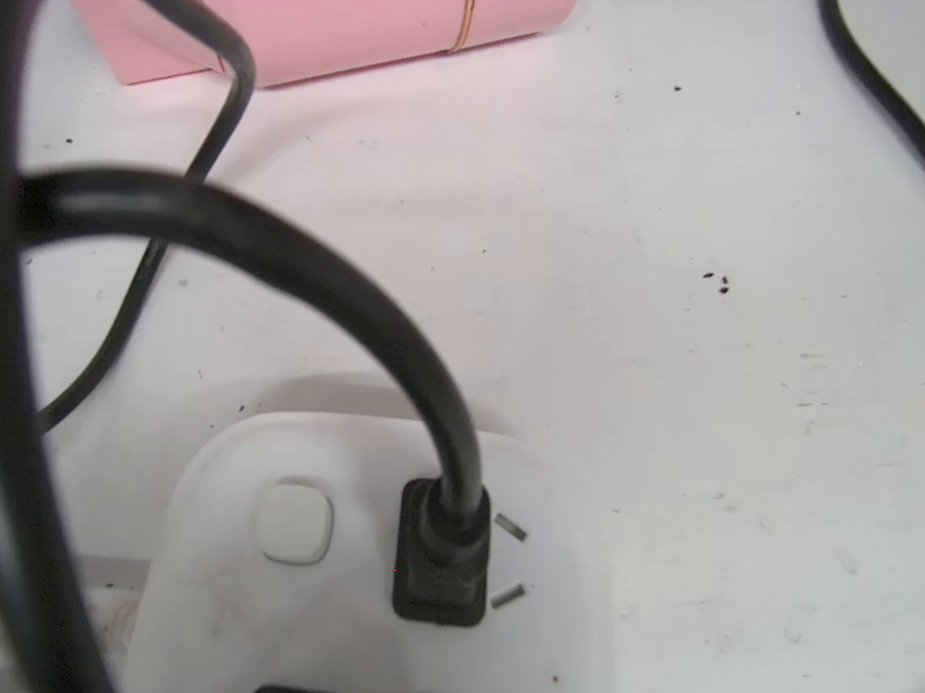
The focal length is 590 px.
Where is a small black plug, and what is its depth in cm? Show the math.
Location: (442, 555)
Edges: (396, 548), (488, 556)
Size in pixels = sqrt((488 - 396)^2 + (556 - 548)^2) = 92 px
Real size ≈ 1.8 cm
Depth = focal length * real size / size in pixels = 590 * 1.8 / 92 = 11.5 cm
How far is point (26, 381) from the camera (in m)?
0.04
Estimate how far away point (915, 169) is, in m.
0.19
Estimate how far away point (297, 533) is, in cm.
12.4
